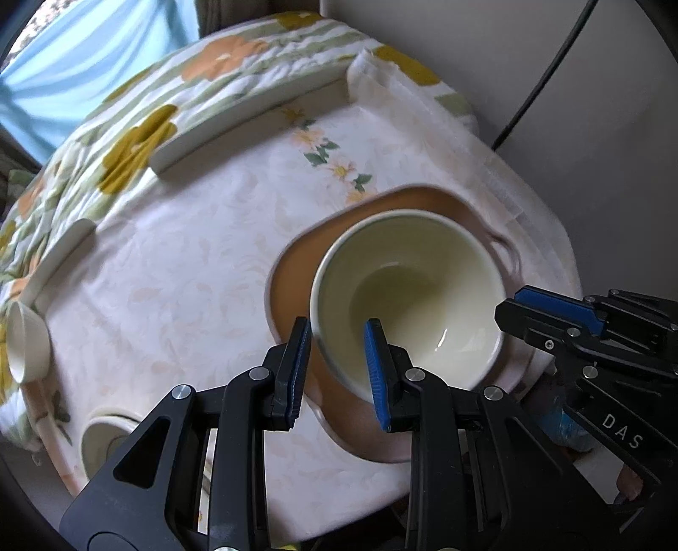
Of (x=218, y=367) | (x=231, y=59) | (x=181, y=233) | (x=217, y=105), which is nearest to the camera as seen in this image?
(x=218, y=367)

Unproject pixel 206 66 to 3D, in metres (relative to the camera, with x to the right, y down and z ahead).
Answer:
(-0.431, -0.622, 0.588)

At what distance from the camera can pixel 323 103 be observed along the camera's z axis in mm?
267

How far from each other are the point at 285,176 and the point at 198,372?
191mm

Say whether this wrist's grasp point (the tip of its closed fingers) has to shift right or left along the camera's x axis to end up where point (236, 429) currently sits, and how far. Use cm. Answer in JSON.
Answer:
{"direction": "left", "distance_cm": 2.5}

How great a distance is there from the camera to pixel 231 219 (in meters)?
0.220

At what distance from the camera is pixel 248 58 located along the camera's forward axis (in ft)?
1.970

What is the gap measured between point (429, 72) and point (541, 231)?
63.0 centimetres

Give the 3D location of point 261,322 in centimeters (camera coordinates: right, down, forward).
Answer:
(-6.0, 4.8, 19.1)

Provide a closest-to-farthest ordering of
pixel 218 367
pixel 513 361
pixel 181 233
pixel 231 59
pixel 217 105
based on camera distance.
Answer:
pixel 513 361 → pixel 218 367 → pixel 181 233 → pixel 217 105 → pixel 231 59

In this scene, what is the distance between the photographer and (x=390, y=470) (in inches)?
5.95

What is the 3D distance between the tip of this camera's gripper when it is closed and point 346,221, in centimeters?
6.0

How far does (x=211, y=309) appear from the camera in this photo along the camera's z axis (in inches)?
7.58

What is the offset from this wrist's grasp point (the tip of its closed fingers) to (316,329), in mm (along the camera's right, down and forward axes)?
(-11, -3, -14)

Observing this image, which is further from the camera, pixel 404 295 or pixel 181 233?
pixel 181 233

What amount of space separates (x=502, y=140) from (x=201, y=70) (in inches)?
35.77

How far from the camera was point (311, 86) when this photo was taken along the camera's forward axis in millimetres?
257

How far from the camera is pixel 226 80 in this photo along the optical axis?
56.1 cm

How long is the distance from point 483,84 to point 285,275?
0.808 metres

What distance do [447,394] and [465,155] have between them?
0.216 m

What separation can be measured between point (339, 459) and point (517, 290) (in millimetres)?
175

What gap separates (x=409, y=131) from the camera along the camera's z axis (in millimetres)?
247

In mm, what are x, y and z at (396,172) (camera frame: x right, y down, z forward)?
(55, -84, 240)

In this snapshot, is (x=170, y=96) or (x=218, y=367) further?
(x=170, y=96)

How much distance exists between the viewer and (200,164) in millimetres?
238

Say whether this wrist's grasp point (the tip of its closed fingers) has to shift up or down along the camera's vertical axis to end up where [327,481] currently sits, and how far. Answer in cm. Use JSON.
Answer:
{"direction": "down", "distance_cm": 13.8}
